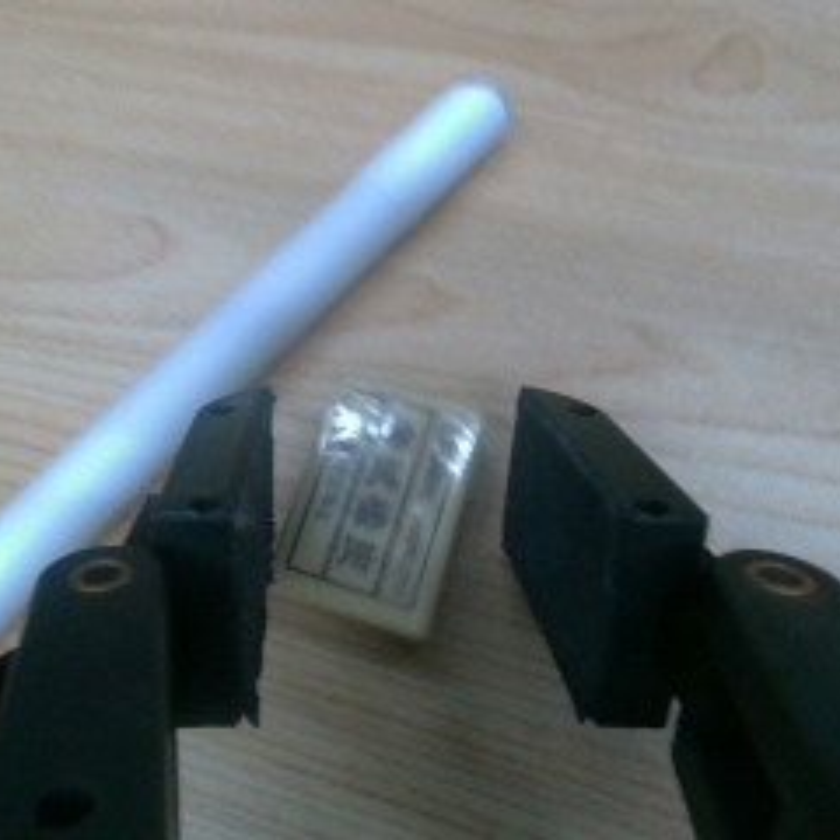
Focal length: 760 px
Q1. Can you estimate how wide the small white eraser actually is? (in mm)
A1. Edge to edge, the small white eraser spans 21 millimeters.

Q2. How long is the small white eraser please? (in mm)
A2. The longest measurement of the small white eraser is around 31 millimeters.

